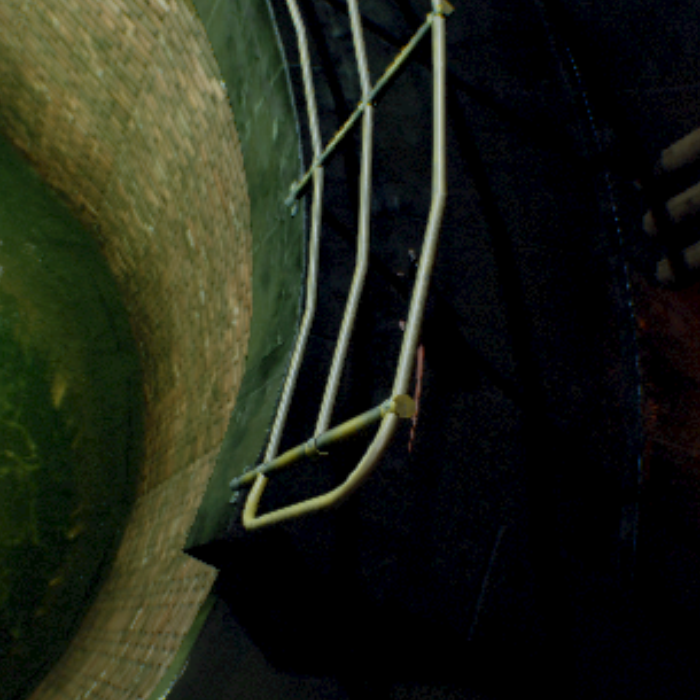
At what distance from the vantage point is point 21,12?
6512mm

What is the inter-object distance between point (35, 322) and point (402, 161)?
918cm

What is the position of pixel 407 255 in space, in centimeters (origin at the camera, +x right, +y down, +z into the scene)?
(28, -47, 374)

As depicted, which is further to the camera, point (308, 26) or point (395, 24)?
point (395, 24)

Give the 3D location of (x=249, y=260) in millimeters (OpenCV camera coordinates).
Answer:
(-720, -618, 5164)

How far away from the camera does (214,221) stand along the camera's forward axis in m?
5.72

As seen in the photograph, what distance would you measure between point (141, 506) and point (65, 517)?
19.2ft

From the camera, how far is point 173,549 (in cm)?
524

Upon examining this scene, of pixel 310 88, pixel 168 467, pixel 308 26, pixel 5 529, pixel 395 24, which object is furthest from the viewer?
pixel 5 529

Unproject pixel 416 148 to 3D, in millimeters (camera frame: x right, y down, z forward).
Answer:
(348, -1076, 4008)

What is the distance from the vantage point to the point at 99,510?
9594 mm

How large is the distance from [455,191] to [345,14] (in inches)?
44.6

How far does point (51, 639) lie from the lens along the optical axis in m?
8.28

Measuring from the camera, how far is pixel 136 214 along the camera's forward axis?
7142 mm

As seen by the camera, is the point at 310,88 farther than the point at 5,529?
No

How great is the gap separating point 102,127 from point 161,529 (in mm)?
3733

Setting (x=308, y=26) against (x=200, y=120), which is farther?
(x=200, y=120)

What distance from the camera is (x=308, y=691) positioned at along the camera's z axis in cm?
317

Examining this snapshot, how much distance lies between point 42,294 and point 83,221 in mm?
2743

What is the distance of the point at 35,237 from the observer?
9.38 metres

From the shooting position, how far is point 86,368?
10251 millimetres

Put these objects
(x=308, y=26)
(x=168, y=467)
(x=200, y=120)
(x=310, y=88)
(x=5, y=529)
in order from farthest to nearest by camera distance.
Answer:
(x=5, y=529)
(x=168, y=467)
(x=200, y=120)
(x=308, y=26)
(x=310, y=88)

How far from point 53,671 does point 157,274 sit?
3.83 metres
